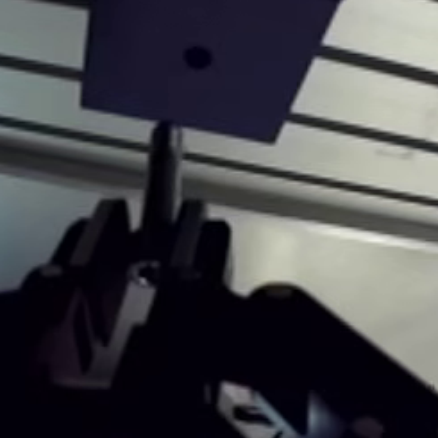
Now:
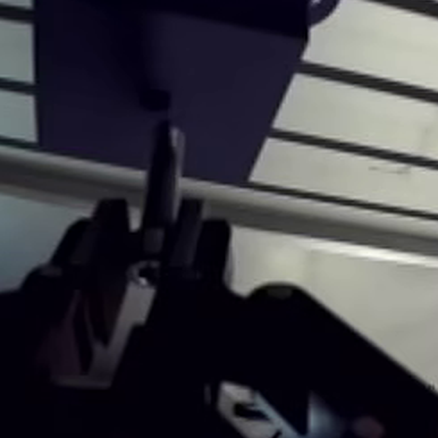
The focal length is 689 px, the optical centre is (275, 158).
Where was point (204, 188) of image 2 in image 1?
[221, 175]
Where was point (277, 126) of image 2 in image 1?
[295, 106]
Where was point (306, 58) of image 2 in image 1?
[325, 40]
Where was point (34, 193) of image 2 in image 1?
[54, 178]
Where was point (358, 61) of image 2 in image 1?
[369, 44]
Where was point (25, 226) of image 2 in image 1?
[42, 213]
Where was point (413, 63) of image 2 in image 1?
[420, 46]
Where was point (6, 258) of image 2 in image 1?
[16, 248]
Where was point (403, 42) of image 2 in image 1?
[410, 25]
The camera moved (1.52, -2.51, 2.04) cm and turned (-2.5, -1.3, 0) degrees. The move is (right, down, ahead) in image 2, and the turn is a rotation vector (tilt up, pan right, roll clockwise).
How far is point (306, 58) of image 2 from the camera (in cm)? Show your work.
In image 1: (325, 40)
Lens distortion: small
With the camera's turn undone = (325, 40) rotated by (2.5, 1.3, 0) degrees = (341, 9)
Shift in y = 9 - 58 = -49 px
Pixels from centre = 9 - 158 = -149 px
Depth = (focal length * move down - pixels from centre * move ahead) / shift = (689 * (-2.51) - (-149) * 2.04) / (-49) = (-1729.39 - (-303.96)) / (-49) = -1425.43 / (-49) = 29.1 cm
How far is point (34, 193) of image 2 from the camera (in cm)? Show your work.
In image 1: (54, 178)
Lens distortion: too large to triangulate
Estimated depth ~ 37.0 cm
